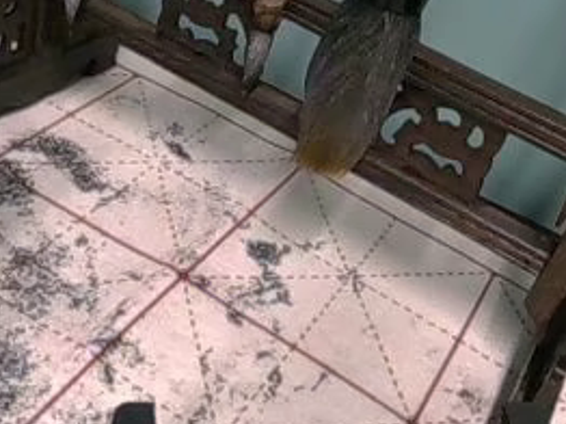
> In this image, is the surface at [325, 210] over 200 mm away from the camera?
yes
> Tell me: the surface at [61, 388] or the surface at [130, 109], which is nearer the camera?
the surface at [61, 388]
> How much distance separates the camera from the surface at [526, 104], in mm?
278 mm
